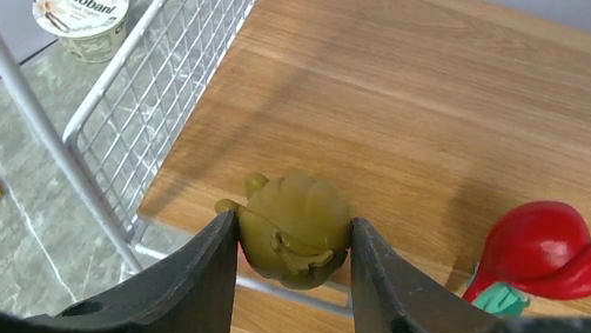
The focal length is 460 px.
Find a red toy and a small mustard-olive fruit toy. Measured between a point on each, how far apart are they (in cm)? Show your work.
Red toy: at (541, 251), depth ≈ 14.5 cm
Small mustard-olive fruit toy: at (295, 219), depth ≈ 13.8 cm
Gap across the image ≈ 7.8 cm
Depth gap = 14.5 − 13.8 = 0.7 cm
Distance = √(gap across the image² + depth gap²) = √(7.8² + 0.7²) = 7.8 cm
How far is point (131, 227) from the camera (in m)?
0.186
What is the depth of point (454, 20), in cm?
25.7
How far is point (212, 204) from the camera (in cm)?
18.8
